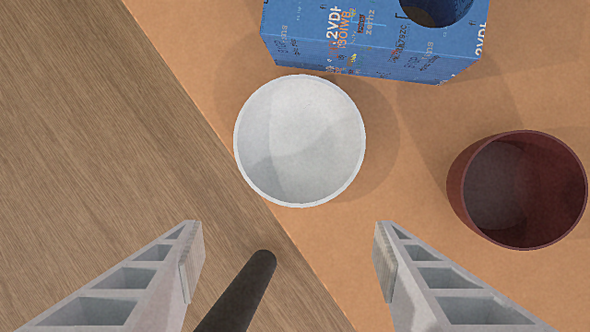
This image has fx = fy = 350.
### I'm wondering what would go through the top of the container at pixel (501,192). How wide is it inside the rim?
7.3cm

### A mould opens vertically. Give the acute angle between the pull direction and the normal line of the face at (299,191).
45°

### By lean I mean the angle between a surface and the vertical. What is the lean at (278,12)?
90°

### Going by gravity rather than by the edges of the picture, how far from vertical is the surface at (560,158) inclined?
3°

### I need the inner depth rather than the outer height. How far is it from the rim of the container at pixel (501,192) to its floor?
3.9cm

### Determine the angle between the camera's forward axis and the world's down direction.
5°

